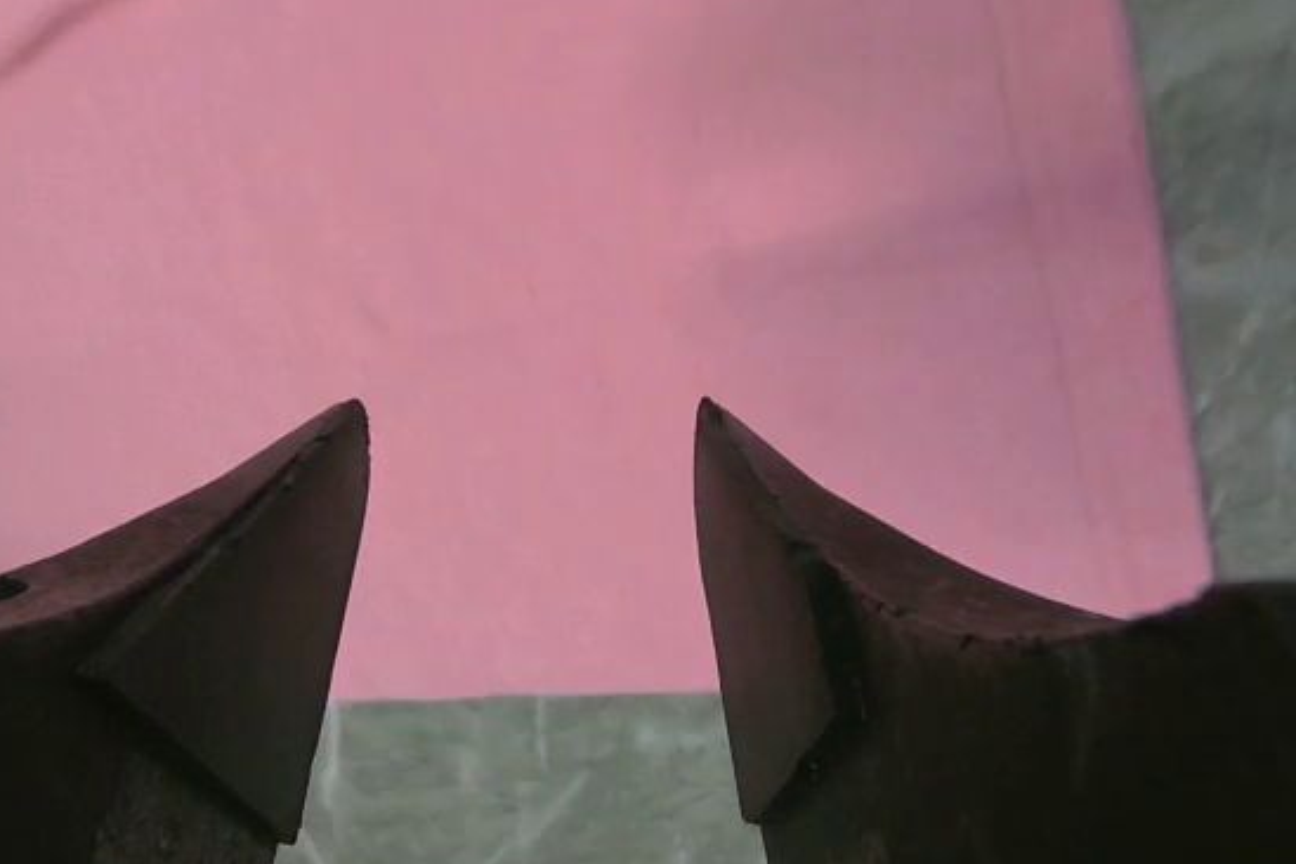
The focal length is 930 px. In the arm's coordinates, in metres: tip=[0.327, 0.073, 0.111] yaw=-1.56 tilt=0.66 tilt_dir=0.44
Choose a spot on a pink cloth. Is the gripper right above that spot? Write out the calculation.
Pink cloth: pixel (527, 100)
Spot straight below the gripper: (662, 279)
Offset right in the image ≈ -0.037 m
Offset up in the image ≈ 0.044 m
Image right, in the arm's axes = (cos(yaw), sin(yaw)) = (cos(-1.56), sin(-1.56)) = (0.011, -1.000)
Image up, in the arm's axes = (-sin(yaw), cos(yaw)) = (1.000, 0.011)
Move = offset right · image right + offset up · image up = -0.037 · (0.011, -1.000) + 0.044 · (1.000, 0.011) = (0.044, 0.037) m
Target = tip + move = (0.327, 0.073) + (0.044, 0.037) = (0.371, 0.110) m
Length of the move = √(0.044² + 0.037²) = 0.057 m
Lined up (within 0.02 m)? 0.057 ≥ 0.02, so no
